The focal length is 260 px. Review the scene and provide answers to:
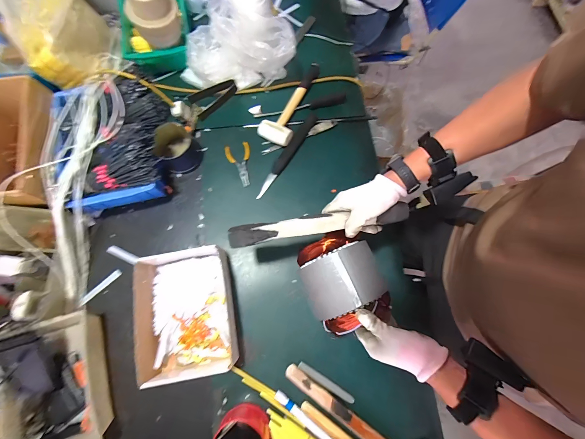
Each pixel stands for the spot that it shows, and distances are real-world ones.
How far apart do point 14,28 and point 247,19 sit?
505 mm

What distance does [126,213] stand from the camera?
646 mm

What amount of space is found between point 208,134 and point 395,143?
0.73 metres

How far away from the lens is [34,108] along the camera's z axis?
58.8 centimetres

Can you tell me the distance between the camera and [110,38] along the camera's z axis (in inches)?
29.38

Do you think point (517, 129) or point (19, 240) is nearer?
point (517, 129)

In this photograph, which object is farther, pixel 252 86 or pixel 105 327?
pixel 252 86

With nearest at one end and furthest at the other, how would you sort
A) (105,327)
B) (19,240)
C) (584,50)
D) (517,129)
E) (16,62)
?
(584,50) < (517,129) < (19,240) < (105,327) < (16,62)

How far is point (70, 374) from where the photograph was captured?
1.766 ft

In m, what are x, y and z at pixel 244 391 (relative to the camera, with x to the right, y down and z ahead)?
(-0.101, 0.359, 0.545)

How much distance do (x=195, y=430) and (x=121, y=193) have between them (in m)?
0.53

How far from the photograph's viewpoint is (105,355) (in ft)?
1.86

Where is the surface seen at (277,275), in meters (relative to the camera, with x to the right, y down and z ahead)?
(-0.035, 0.130, 0.607)

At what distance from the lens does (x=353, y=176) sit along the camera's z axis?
26.97 inches

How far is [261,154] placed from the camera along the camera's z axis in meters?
0.69

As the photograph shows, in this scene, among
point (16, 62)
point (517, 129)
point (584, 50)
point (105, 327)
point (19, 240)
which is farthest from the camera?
point (16, 62)

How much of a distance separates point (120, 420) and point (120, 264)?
1.054 ft

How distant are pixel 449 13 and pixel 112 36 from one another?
1321 millimetres

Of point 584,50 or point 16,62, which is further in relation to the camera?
point 16,62

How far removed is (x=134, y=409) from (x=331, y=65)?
100.6 centimetres

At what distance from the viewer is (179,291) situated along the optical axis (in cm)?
58.6

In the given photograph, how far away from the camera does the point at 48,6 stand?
0.56 m

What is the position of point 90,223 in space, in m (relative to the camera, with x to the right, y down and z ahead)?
(-0.491, 0.011, 0.636)
